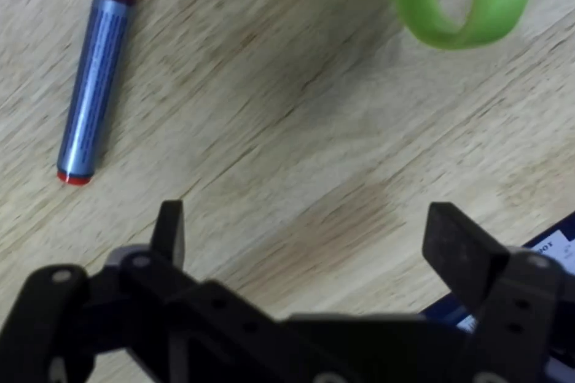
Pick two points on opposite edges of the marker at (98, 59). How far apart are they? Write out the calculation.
True span ≈ 1.6 cm
Edges: (81, 56), (117, 64)
Span in pixels = √((117 - 81)² + (64 - 56)²) = 37 px
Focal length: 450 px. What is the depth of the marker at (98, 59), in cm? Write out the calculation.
Distance = focal length × true span / span in pixels = 450 × 1.6 / 37 = 19.5 cm
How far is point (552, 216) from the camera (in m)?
0.285
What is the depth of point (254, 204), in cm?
25.7
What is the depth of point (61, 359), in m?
0.087
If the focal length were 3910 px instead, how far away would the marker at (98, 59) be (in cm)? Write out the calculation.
Distance = focal length × true span / span in pixels = 3910 × 1.6 / 37 = 169.1 cm
